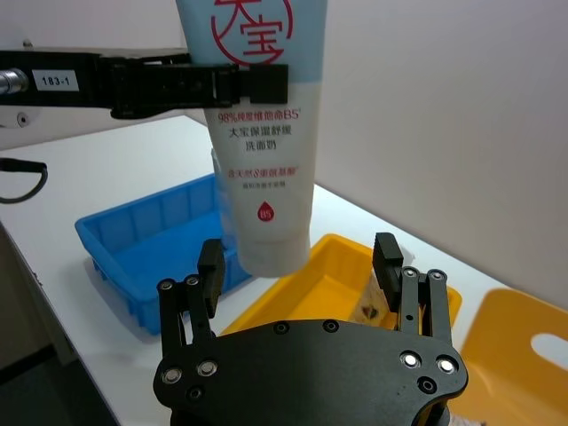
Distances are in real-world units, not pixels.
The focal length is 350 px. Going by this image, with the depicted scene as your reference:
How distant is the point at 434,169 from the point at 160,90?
0.497 metres

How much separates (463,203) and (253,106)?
47.7 centimetres

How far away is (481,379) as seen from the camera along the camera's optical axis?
392mm

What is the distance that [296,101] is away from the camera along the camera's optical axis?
0.169 m

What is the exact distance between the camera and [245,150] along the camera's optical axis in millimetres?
181

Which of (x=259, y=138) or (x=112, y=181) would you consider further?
(x=112, y=181)

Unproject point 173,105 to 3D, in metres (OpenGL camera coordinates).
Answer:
(-0.050, 0.049, -0.157)

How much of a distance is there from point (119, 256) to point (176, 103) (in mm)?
403

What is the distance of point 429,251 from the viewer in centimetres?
58.8

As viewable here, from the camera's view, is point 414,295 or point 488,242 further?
point 488,242

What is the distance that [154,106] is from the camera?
0.513ft

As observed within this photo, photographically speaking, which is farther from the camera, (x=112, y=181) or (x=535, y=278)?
(x=112, y=181)

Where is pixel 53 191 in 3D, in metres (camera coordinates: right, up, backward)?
(-0.416, 0.039, -0.623)

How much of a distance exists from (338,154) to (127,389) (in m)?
0.511

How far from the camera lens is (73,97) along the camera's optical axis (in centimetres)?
16.1

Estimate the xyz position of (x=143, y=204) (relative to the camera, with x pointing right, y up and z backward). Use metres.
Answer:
(-0.204, 0.012, -0.502)

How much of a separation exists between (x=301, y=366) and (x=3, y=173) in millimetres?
775

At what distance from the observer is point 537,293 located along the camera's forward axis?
1.683 feet

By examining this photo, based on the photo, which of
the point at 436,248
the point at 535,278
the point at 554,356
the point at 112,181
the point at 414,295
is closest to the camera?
the point at 414,295

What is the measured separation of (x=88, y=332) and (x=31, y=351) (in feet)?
2.800

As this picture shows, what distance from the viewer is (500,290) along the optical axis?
1.151ft

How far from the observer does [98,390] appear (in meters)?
0.346

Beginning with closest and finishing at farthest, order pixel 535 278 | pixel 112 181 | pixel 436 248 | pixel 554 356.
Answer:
pixel 554 356 < pixel 535 278 < pixel 436 248 < pixel 112 181
